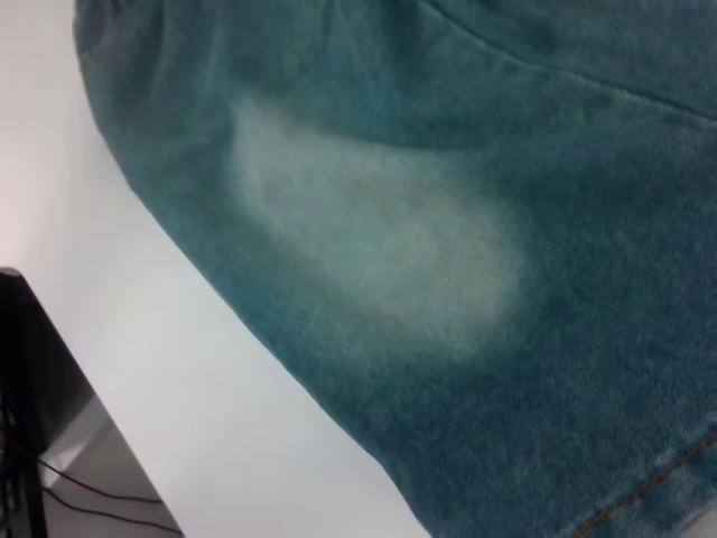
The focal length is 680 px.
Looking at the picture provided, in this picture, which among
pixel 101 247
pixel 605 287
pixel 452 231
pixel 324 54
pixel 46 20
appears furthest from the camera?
pixel 46 20

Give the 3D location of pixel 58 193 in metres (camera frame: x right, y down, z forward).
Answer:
(-0.199, -0.050, 0.444)

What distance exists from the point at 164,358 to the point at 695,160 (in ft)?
0.820

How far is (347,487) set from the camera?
0.844ft

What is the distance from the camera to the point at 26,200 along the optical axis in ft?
1.525

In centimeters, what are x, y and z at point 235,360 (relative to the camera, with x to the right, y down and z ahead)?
(-5.9, 4.1, 31.0)

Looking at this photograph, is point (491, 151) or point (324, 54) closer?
point (491, 151)

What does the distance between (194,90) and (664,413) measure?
29.7 centimetres

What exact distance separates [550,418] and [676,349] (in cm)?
4.3

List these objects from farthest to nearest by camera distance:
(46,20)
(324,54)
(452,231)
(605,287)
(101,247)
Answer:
1. (46,20)
2. (101,247)
3. (324,54)
4. (452,231)
5. (605,287)

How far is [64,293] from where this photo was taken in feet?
1.332

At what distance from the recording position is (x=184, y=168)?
363 millimetres

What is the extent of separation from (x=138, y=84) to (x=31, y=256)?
0.428ft

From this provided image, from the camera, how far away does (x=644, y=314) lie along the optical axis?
21.4 centimetres

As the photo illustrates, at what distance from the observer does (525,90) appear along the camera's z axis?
26.4 cm

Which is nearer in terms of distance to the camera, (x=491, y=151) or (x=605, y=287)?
(x=605, y=287)

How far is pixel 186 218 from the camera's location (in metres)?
0.343

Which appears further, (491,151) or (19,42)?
(19,42)

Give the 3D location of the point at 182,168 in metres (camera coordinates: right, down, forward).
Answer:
(-0.098, -0.055, 0.364)

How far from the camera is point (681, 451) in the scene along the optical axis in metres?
0.196

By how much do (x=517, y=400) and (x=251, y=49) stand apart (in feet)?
0.797

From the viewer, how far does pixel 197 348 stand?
0.327 meters
